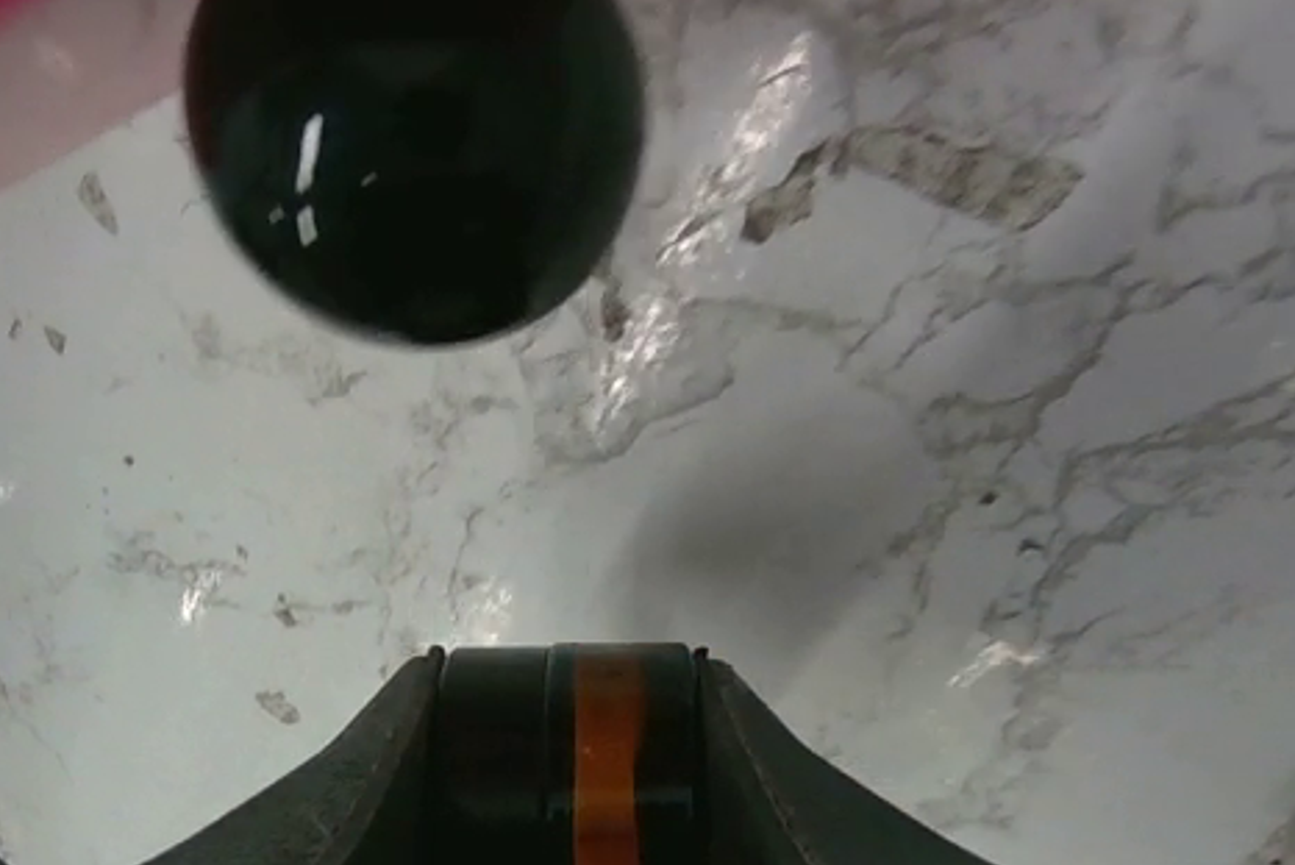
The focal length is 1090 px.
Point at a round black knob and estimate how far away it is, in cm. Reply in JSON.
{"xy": [418, 93], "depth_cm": 6.4}
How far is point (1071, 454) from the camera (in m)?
0.136
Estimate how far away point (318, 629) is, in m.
0.214
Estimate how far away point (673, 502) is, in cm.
16.5
